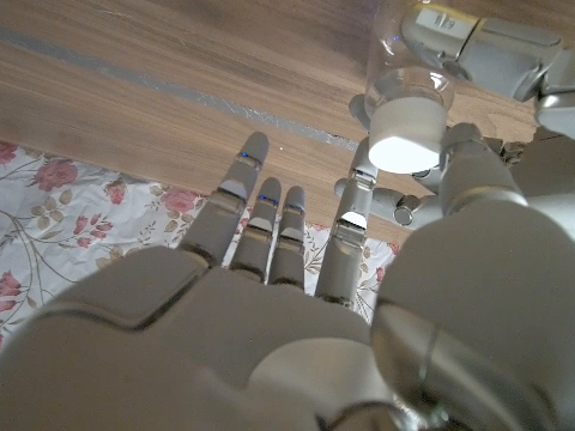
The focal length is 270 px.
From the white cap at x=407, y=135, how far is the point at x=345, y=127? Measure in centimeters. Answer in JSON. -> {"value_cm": 18.6}
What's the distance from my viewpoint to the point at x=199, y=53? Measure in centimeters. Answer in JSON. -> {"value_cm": 26.5}
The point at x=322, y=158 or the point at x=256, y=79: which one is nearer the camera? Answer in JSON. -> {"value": "point at x=256, y=79"}
